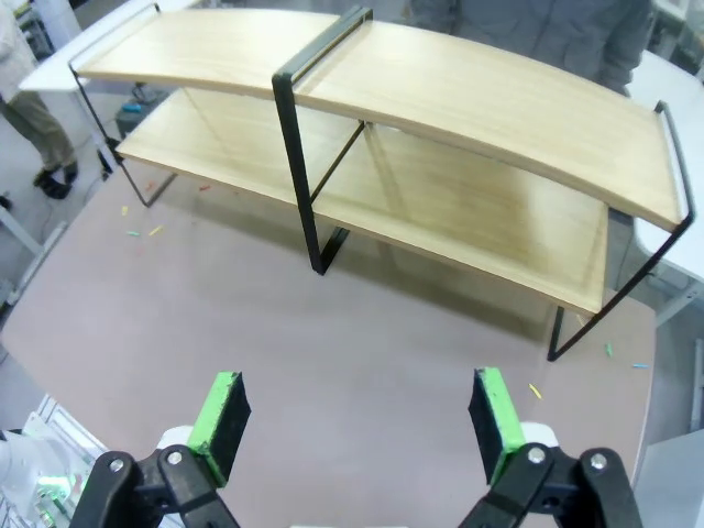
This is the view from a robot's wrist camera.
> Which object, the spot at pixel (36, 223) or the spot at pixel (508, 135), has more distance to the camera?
The spot at pixel (36, 223).
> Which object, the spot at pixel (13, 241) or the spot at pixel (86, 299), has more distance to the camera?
The spot at pixel (13, 241).
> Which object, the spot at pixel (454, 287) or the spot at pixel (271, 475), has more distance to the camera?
The spot at pixel (454, 287).
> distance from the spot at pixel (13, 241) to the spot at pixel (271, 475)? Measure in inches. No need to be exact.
99 in.
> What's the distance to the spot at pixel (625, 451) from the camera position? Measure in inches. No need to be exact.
18 in.
